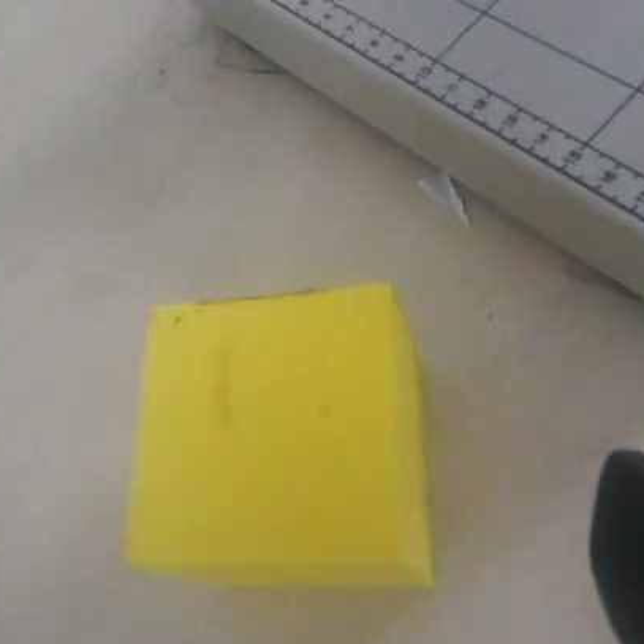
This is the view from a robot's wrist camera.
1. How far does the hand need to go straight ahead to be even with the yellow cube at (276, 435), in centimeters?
4.7 centimeters
